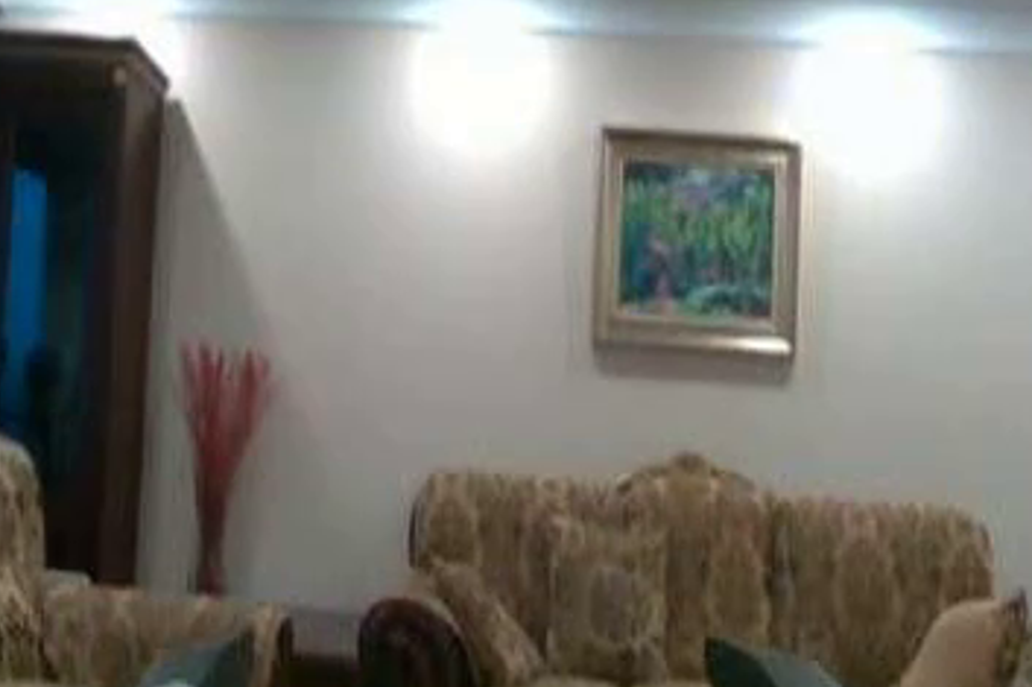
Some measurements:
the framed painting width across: 0.79 metres.
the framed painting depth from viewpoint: 3.74 metres.
